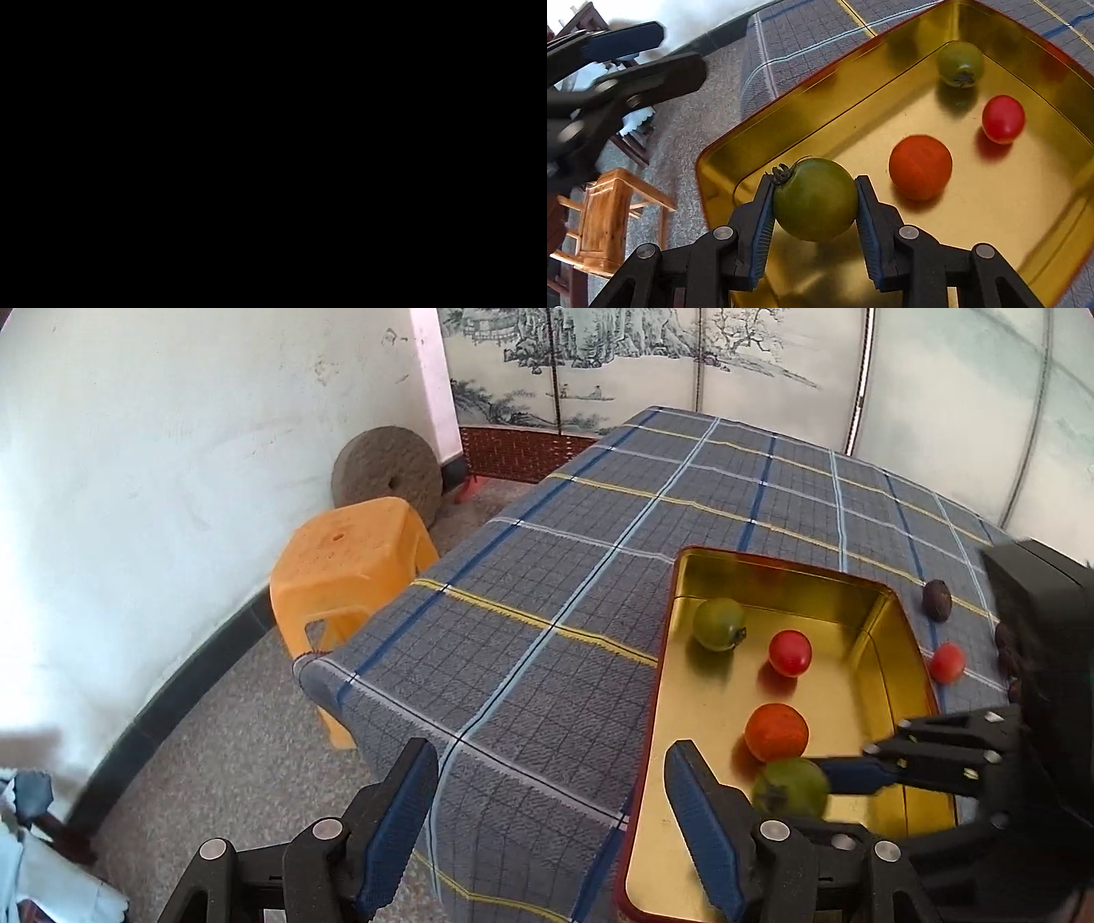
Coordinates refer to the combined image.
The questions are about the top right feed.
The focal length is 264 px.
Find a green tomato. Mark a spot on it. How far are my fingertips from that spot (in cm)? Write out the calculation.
Where the fingertips would meet: at (815, 188), depth ≈ 12.9 cm
Green tomato: at (815, 199), depth ≈ 9.6 cm
Forward = object depth − fingertip depth = 9.6 − 12.9 = -3.3 cm
Right of the fingertips ≈ 0.0 cm
Down from the fingertips ≈ -0.5 cm
Straight-line distance = √(forward² + right² + down²) = √((-3.3)² + 0.0² + (-0.5)²) = 3.3 cm
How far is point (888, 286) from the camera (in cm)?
6.3
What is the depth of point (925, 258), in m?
0.06
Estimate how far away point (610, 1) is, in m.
1.13
